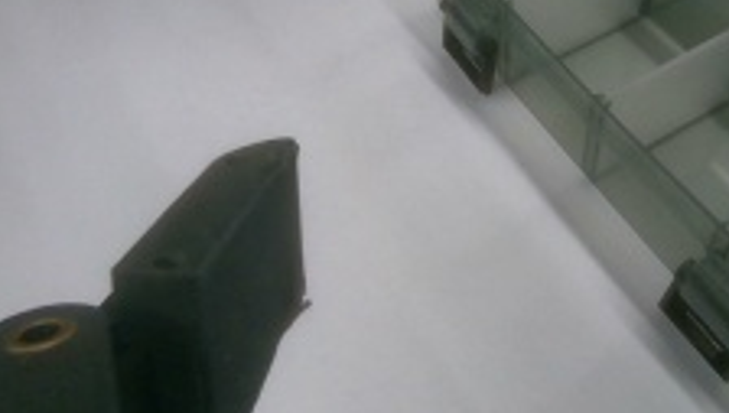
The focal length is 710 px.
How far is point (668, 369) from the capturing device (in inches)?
7.39

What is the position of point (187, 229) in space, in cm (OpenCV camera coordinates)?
(-1.8, 0.2, 7.9)

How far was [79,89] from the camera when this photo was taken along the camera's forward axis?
27.0 centimetres

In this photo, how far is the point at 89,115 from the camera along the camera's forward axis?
263mm

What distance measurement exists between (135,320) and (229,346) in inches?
0.40

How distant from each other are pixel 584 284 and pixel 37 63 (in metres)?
0.216

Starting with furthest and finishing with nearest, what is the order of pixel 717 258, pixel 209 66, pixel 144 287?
pixel 209 66 > pixel 717 258 > pixel 144 287

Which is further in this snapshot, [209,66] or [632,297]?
[209,66]

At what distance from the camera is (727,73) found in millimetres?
209

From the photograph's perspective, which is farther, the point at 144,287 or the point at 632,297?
the point at 632,297

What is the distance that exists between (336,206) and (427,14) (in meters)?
0.090

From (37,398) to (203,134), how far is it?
0.195 metres

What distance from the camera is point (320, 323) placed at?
0.210 meters

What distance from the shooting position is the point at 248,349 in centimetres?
8.1

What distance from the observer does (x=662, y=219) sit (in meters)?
0.184

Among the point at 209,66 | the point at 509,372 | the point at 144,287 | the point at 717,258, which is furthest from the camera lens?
the point at 209,66

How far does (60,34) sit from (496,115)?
0.571ft

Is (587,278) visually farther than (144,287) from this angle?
Yes

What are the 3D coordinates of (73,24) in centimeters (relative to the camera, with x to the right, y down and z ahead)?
(-11.4, -7.2, 28.9)

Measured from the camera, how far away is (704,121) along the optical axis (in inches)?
8.82

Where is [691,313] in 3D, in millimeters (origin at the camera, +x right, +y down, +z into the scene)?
(86, 29, 180)

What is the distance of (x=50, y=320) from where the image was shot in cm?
7.2

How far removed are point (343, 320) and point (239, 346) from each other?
0.131 m
